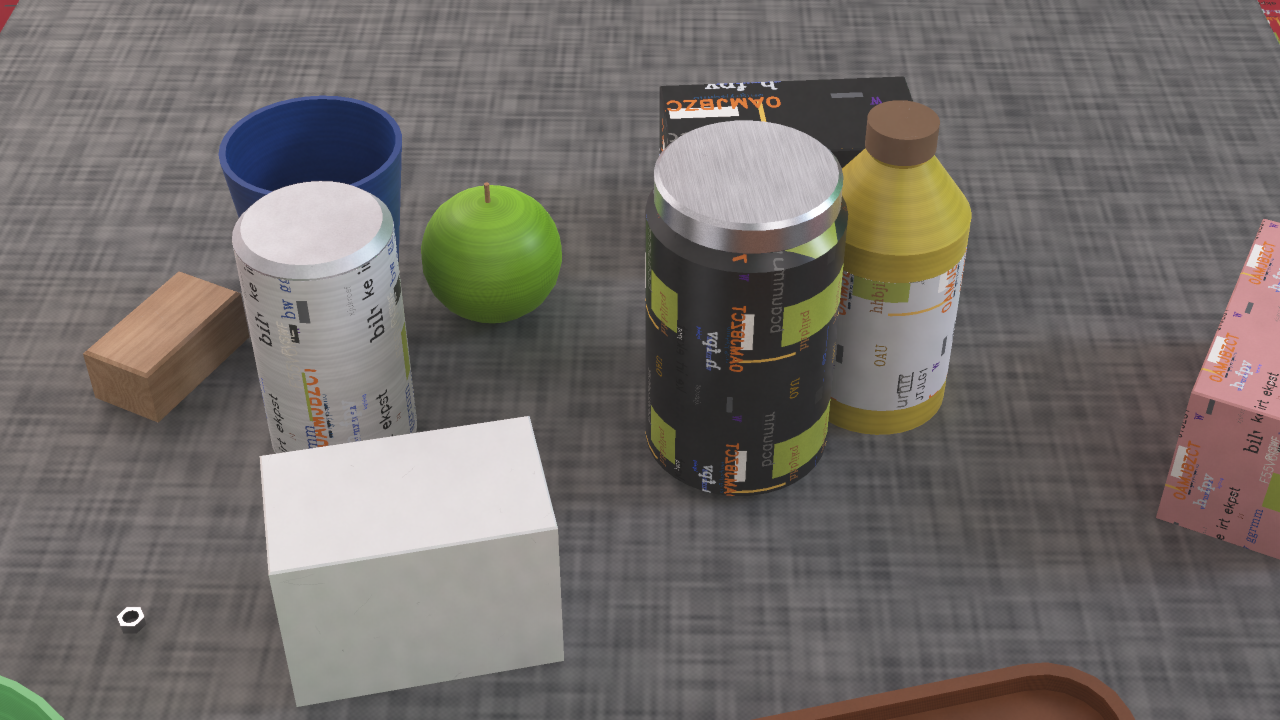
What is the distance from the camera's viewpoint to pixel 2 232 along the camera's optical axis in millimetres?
904

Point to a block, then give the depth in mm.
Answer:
(167, 346), 787 mm

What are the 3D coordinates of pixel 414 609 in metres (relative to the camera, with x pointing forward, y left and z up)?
(0.647, 0.085, -0.094)

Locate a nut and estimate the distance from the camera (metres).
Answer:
[131,615], 0.703 metres

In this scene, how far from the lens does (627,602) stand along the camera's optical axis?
2.330 ft

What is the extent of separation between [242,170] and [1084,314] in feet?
1.36

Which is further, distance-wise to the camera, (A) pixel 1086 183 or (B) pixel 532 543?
(A) pixel 1086 183

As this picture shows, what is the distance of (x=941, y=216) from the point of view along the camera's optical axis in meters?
0.72

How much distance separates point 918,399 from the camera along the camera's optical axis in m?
0.78

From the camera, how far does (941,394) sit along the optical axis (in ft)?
2.60

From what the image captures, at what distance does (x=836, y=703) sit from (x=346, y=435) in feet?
0.79

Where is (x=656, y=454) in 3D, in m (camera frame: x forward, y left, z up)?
(0.762, -0.007, -0.042)

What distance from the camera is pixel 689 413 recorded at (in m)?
0.72

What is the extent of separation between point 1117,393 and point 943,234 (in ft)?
0.48

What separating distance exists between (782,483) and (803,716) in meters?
0.13

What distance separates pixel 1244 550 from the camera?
732 millimetres

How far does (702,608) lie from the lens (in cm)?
70.8

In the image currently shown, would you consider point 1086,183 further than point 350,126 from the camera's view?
Yes

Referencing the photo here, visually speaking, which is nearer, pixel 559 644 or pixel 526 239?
pixel 559 644
